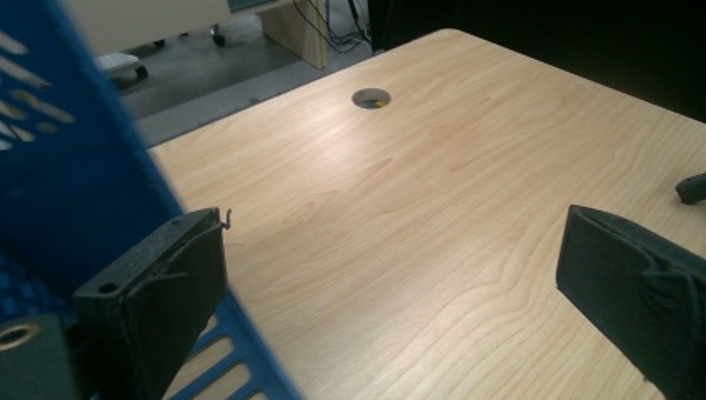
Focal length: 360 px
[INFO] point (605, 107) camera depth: 43.7 centimetres.
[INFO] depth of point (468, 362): 23.8 centimetres.
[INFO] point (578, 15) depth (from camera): 103.3 centimetres.
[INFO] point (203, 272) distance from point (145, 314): 2.0 centimetres.
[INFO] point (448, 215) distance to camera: 32.6 centimetres.
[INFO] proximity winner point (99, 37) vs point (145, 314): Point (145, 314).
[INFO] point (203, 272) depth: 8.0 centimetres.
